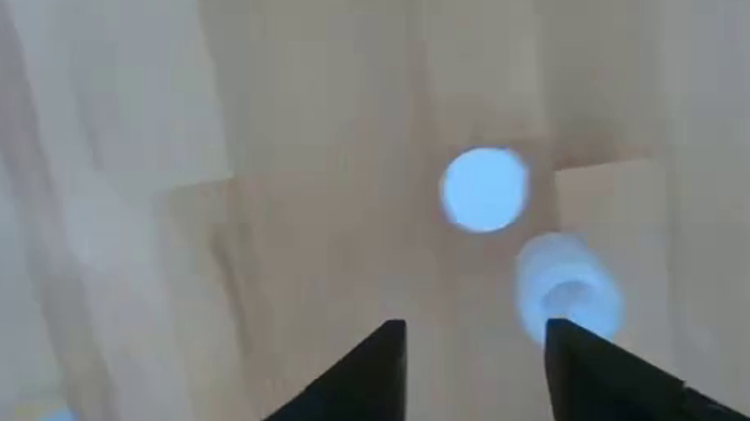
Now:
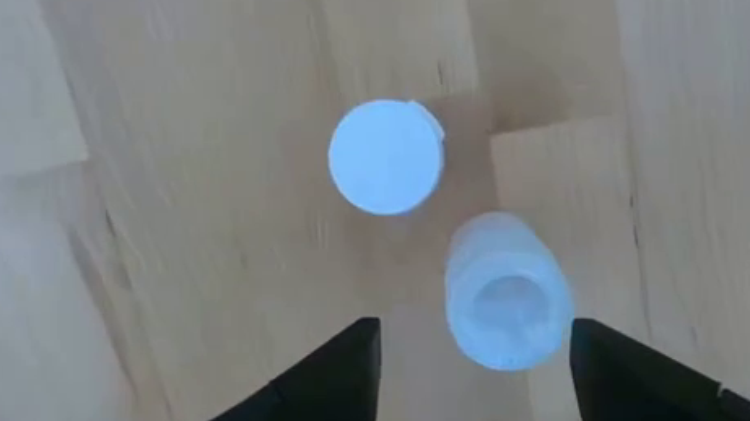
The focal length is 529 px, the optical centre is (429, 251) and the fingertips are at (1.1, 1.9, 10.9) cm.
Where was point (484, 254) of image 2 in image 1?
[547, 264]
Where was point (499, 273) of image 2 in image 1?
[563, 279]
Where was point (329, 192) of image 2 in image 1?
[430, 214]
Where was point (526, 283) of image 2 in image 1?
[584, 287]
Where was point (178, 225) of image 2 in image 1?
[299, 234]
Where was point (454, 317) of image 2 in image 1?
[526, 314]
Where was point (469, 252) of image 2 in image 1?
[535, 263]
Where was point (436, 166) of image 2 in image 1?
[521, 196]
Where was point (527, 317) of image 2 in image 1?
[583, 314]
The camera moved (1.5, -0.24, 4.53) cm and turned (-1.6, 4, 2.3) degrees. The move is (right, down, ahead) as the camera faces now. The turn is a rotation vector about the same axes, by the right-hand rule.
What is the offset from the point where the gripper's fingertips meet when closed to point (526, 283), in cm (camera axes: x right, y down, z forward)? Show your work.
In image 1: (584, 287)
Lens distortion: small, but the shift is too small to rely on once the turn is undone
Depth by eye ~ 12.6 cm
Right of the camera = (x - centre x) * depth / focal length = (526 - 429) * 12.6 / 529 = 2.3 cm
Down from the camera = (y - centre y) * depth / focal length = (283 - 251) * 12.6 / 529 = 0.8 cm
Offset = (right, down, depth) - fingertips = (2.3, 0.8, 12.6) - (1.1, 1.9, 10.9) = (1.2, -1.1, 1.7) cm
Between the fingers? no
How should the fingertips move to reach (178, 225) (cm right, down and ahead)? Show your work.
In image 1: (299, 234)
Lens distortion: small
Corrected for the turn = (299, 234) rotated by (1.6, -4, -2.3) degrees = (258, 225)
Disparity in x = 258 - 178 = 80 px
Pixels from centre = 258 - 429 = -171 px
Depth = (focal length * move right - pixels from centre * move ahead) / disparity = (529 * 1.5 - (-171) * 4.53) / 80 = (793.5 - (-774.63)) / 80 = 1568.13 / 80 = 19.6 cm
Right of the camera = (x - centre x) * depth / focal length = (178 - 429) * 19.6 / 529 = -9.3 cm
Down from the camera = (y - centre y) * depth / focal length = (225 - 251) * 19.6 / 529 = -1.0 cm
Offset = (right, down, depth) - fingertips = (-9.3, -1.0, 19.6) - (1.1, 1.9, 10.9) = (-10.4, -2.9, 8.7) cm
Between the fingers? no
